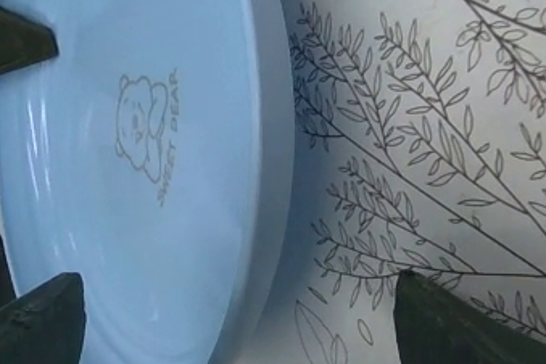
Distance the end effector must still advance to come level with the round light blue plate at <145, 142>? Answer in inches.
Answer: 3.3 in
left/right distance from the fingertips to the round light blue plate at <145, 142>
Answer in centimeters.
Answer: Left: 3.5 cm
